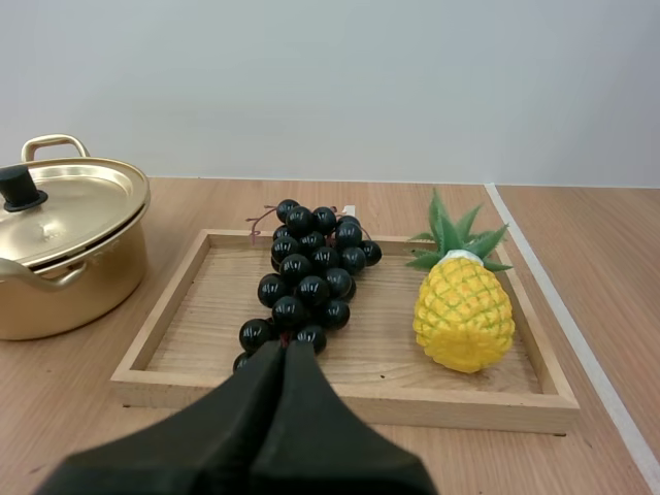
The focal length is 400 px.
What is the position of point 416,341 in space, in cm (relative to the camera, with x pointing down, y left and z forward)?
(6.1, -5.5, 26.9)

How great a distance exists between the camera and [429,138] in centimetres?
44.2

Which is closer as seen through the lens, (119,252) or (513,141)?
(119,252)

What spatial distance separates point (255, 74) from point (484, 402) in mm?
369

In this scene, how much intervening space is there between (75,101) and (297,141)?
9.88 inches

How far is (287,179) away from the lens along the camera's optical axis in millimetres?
484

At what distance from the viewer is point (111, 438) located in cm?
22.4

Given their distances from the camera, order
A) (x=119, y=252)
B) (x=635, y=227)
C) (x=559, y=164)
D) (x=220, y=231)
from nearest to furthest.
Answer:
1. (x=119, y=252)
2. (x=220, y=231)
3. (x=635, y=227)
4. (x=559, y=164)

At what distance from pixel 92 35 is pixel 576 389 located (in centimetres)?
52.2

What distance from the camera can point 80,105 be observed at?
17.49 inches

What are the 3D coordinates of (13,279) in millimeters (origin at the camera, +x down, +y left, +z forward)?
(16, 179, 221)

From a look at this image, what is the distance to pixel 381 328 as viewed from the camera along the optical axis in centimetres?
28.0

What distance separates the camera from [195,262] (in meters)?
0.33

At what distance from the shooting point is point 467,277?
23.2 cm

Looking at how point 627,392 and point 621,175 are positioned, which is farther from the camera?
point 621,175

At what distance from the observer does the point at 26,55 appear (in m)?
0.41

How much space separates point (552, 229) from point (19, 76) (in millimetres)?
584

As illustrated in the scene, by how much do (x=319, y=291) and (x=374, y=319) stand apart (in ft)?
0.19

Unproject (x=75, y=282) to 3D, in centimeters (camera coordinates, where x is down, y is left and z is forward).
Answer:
(2.0, 16.7, 25.5)

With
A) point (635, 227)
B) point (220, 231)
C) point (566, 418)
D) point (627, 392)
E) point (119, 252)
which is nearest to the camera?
point (566, 418)

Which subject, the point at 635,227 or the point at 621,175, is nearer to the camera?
the point at 635,227

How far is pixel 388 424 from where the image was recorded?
0.23m

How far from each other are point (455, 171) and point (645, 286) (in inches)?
8.56
